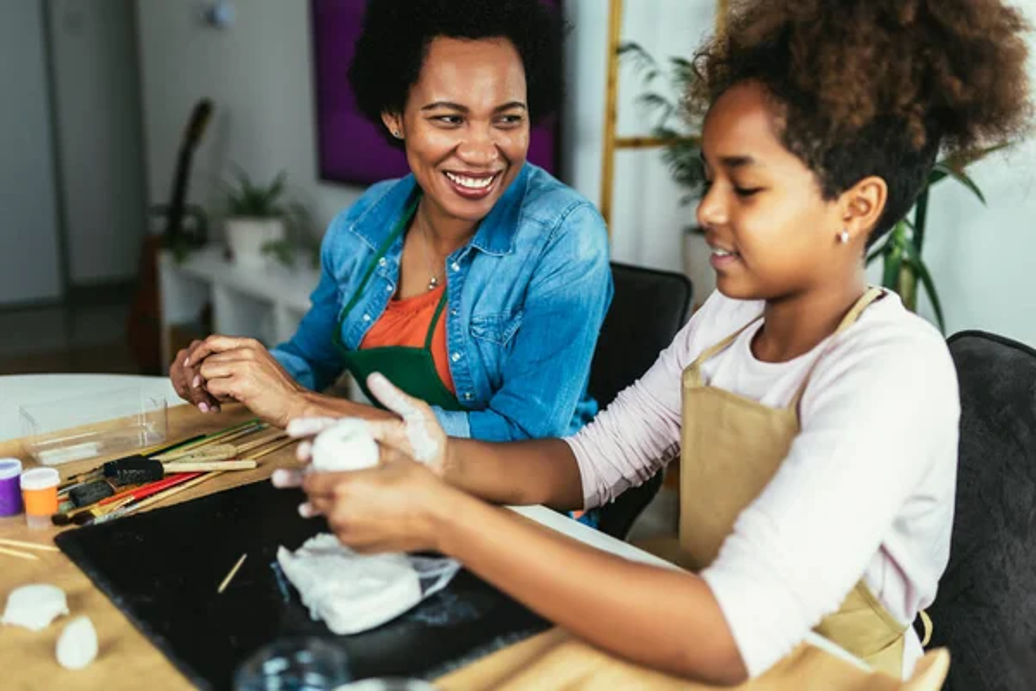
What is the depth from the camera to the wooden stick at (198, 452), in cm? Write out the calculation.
Edge pixels: (162, 455), (237, 451)
Real size parallel to the image plane ≈ 10.2 cm
Size in the image = √((237 - 162)² + (455 - 451)²) = 75 px
Focal length ≈ 990 px
Distance from the camera = focal length × real size / size in the image = 990 × 10.2 / 75 = 134.6 cm
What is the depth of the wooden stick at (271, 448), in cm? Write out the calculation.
Edge pixels: (247, 458), (290, 439)
Real size parallel to the image plane ≈ 6.5 cm
Size in the image = √((290 - 247)² + (458 - 439)²) = 47 px
Distance from the camera = focal length × real size / size in the image = 990 × 6.5 / 47 = 136.9 cm
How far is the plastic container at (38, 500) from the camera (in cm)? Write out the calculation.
Edge pixels: (40, 466), (40, 527)
Real size parallel to the image plane ≈ 7.0 cm
Size in the image = 527 - 466 = 61 px
Distance from the camera = focal length × real size / size in the image = 990 × 7.0 / 61 = 113.6 cm
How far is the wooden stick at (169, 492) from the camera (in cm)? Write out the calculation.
Edge pixels: (129, 514), (212, 473)
Real size parallel to the image plane ≈ 11.4 cm
Size in the image = √((212 - 129)² + (514 - 473)²) = 93 px
Distance from the camera = focal length × real size / size in the image = 990 × 11.4 / 93 = 121.4 cm
